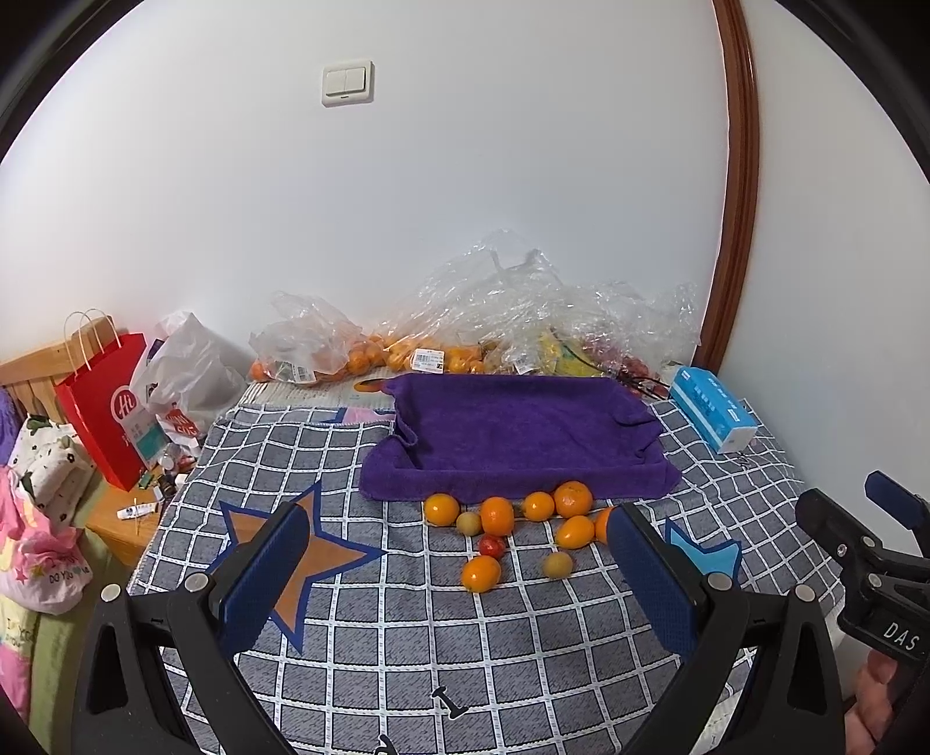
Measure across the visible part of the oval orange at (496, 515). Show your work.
True size ≈ 3.9 cm
Endpoints: (493, 496), (500, 536)
Size in pixels = √((500 − 493)² + (536 − 496)²) = 41 px
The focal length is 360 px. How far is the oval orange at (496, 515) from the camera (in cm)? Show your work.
Distance from the camera = focal length × true size / size in pixels = 360 × 3.9 / 41 = 34.2 cm
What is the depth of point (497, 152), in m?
0.493
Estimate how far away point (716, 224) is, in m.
0.561
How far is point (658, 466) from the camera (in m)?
0.377
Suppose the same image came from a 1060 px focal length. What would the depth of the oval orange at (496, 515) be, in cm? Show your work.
Distance from the camera = focal length × true size / size in pixels = 1060 × 3.9 / 41 = 100.8 cm
